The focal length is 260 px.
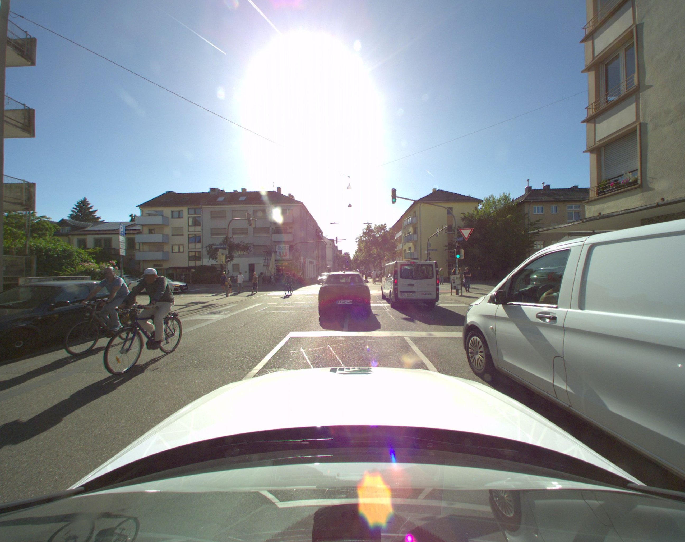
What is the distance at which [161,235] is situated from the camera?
3967cm

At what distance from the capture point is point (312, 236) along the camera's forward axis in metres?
52.4

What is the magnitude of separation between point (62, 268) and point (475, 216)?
36387 millimetres

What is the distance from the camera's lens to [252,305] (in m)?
12.2

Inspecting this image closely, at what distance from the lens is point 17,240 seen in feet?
30.7

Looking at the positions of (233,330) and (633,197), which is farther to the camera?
(633,197)

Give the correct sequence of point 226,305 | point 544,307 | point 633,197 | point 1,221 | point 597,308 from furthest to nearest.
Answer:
point 226,305 > point 1,221 > point 633,197 > point 544,307 > point 597,308

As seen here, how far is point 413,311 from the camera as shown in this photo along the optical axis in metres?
9.69

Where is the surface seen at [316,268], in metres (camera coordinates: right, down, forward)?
(-6.77, -0.21, 56.71)

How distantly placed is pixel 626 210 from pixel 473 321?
623 cm

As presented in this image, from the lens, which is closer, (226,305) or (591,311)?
(591,311)

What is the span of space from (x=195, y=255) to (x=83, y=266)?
3507cm

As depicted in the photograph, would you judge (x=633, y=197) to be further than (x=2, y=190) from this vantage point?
No

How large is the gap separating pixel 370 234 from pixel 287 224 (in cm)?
1606

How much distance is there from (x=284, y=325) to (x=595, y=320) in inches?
263

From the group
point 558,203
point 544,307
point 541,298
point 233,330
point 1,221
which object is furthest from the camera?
point 558,203

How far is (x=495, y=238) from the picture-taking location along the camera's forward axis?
102 feet

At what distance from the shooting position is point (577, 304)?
221cm

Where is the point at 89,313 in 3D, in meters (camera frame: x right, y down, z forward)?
(-5.50, 0.92, 5.47)

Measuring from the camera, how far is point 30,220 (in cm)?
968

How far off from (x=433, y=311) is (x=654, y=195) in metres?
6.80

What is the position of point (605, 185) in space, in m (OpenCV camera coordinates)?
(8.38, -2.68, 8.31)

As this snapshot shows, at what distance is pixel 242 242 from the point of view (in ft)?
116
